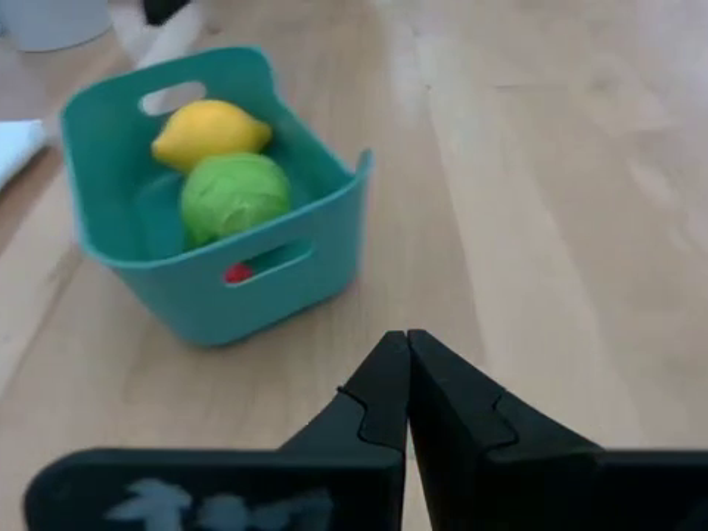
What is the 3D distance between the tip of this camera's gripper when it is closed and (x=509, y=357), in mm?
92

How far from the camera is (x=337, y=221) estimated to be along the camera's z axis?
0.574ft

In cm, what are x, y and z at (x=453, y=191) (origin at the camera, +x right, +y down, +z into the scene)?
(5.4, -4.0, 25.8)

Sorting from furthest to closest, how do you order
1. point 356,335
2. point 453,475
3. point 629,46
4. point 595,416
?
point 629,46 > point 356,335 > point 595,416 > point 453,475

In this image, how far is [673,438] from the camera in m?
0.158

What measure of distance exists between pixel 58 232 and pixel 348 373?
7.44 inches

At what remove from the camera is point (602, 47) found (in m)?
0.355

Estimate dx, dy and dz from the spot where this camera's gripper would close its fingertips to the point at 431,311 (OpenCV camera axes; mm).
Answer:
(21, 1, 95)

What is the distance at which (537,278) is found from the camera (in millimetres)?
211

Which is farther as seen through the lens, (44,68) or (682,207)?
(44,68)

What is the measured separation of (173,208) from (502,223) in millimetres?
174

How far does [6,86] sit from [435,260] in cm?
41.5

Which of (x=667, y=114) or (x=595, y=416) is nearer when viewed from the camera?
(x=595, y=416)

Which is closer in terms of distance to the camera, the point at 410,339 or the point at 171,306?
the point at 410,339

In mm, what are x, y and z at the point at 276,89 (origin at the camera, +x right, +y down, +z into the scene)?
(-41, -93, 252)

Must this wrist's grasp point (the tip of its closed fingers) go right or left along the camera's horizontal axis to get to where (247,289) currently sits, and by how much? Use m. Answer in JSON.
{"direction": "left", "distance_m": 0.050}

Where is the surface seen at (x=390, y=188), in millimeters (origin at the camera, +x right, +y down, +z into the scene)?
(20, -43, 265)

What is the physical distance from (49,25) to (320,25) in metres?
0.253

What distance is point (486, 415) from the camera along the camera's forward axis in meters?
0.065

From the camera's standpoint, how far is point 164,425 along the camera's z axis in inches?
7.05

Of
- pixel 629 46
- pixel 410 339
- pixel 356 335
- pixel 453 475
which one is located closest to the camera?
pixel 453 475

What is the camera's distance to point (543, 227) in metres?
0.232

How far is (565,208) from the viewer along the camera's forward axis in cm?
24.0

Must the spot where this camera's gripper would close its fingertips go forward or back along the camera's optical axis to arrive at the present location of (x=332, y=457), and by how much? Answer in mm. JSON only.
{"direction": "back", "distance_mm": 75}

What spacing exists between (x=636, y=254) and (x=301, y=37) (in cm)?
33.8

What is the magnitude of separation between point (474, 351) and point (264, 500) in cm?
16.4

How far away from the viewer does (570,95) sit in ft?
1.026
